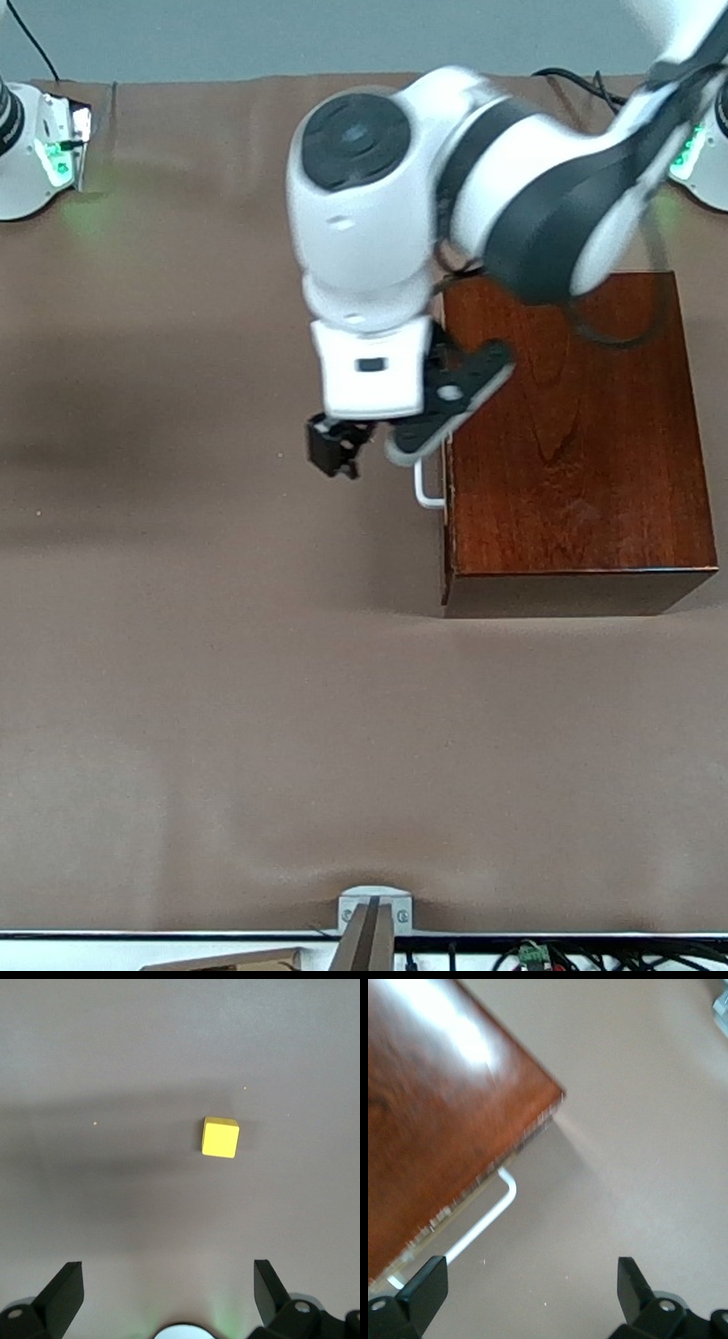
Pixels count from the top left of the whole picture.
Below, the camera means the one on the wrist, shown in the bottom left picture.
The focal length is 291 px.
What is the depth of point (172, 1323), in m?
0.633
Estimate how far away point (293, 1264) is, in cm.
56.5
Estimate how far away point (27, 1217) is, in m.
0.549
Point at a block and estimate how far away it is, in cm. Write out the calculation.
Pixel: (220, 1138)
Opposite edges: (202, 1135), (237, 1139)
Span in the image = √((237 − 202)² + (1139 − 1135)²) = 35 px
Actual span ≈ 5.3 cm
Distance from the camera = focal length × actual span ÷ span in the image = 291 × 5.3 ÷ 35 = 44.1 cm
